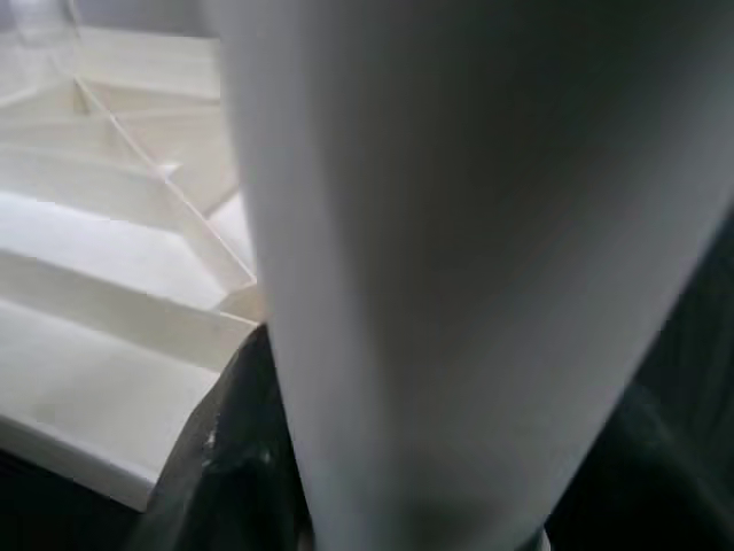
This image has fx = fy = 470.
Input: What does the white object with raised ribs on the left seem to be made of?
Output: White plastic
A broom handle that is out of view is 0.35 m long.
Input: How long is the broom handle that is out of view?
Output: 0.35 m
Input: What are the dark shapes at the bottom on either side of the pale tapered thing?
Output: The gripper's fingers
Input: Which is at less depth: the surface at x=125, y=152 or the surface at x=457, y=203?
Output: The surface at x=457, y=203.
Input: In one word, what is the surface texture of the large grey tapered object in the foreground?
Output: Smooth
